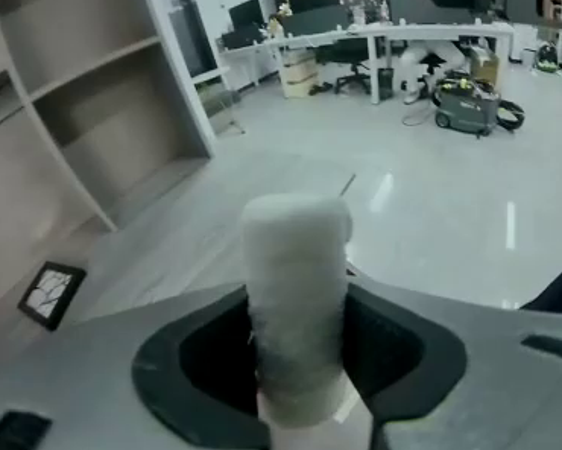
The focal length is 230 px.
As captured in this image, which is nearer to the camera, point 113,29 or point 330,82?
point 113,29

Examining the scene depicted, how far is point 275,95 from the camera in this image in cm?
295.6

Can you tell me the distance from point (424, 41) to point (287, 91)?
5.956ft

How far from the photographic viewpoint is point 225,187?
400mm

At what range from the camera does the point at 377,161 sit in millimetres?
1439

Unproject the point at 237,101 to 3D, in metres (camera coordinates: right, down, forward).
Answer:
(-0.711, -1.931, 3.223)

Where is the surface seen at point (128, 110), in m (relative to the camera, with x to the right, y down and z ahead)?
(-0.353, -0.241, 0.420)

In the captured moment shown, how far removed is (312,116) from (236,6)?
6.715 feet

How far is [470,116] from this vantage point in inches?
46.83

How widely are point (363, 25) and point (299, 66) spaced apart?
40.77 inches

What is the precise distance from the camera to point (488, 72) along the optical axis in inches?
41.41

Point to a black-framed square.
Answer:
[50,294]

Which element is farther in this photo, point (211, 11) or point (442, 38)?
point (211, 11)

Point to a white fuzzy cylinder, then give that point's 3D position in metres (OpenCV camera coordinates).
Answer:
(296, 291), at (0.006, 0.025, 0.086)

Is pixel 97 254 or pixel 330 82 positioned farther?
pixel 330 82

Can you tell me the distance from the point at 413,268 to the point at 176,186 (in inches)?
39.12

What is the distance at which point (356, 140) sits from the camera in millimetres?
1661

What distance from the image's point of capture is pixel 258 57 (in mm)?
3398

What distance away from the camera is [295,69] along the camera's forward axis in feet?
7.726
